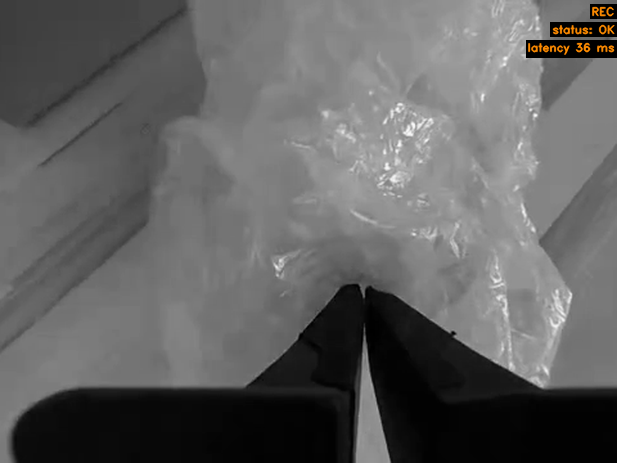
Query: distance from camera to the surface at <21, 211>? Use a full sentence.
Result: The camera depth at the surface at <21, 211> is 8.5 inches.
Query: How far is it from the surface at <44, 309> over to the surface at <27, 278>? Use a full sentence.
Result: In the real scene, the surface at <44, 309> and the surface at <27, 278> are separated by 0.7 inches, point to point.
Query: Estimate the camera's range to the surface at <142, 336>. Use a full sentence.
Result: The surface at <142, 336> lies at roughly 8.3 inches from the camera.
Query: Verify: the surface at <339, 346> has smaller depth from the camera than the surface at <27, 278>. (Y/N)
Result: Y
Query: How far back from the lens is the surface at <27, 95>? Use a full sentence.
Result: The surface at <27, 95> lies at roughly 8.1 inches from the camera.
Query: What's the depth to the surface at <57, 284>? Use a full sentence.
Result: The distance between the camera and the surface at <57, 284> comes out to 8.4 inches.
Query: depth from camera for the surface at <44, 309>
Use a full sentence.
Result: In camera coordinates, the surface at <44, 309> has a depth of 8.3 inches.
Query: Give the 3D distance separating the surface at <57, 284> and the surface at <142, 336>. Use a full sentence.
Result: The estimated distance from the surface at <142, 336> to the surface at <57, 284> is 2.0 inches.
